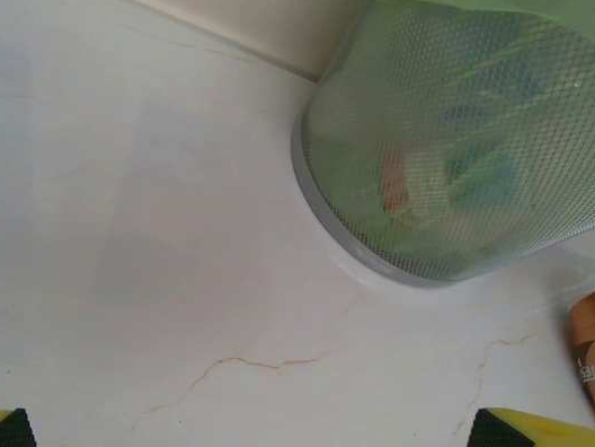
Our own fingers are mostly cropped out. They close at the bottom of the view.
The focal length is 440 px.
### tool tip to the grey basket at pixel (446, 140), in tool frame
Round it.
right by 5 inches; up by 1 inch; forward by 7 inches

